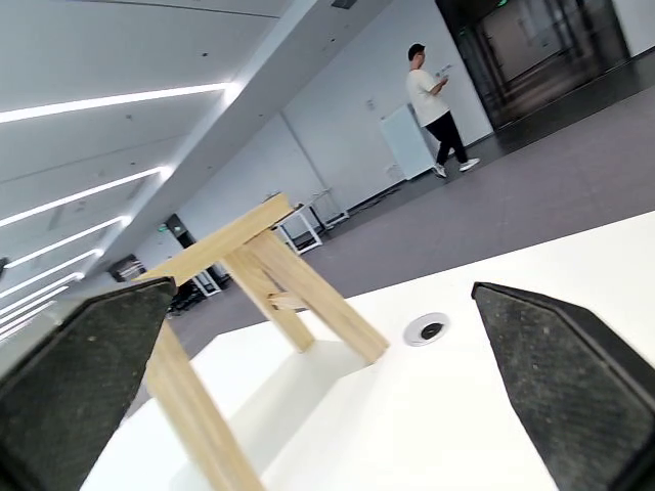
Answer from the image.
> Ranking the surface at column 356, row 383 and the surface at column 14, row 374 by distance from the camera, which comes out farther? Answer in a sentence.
It would be the surface at column 356, row 383.
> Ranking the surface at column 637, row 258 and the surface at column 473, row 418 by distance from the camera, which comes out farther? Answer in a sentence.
It would be the surface at column 637, row 258.
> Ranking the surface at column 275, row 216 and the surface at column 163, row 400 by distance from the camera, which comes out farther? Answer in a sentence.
It would be the surface at column 275, row 216.
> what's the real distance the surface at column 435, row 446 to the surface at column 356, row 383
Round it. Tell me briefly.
~13 cm
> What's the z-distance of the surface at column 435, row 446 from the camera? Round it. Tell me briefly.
Approximately 24 cm.
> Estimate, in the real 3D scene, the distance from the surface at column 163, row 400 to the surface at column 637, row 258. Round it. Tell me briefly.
Roughly 45 cm.
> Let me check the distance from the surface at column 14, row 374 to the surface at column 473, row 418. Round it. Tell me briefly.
Roughly 27 cm in a straight line.
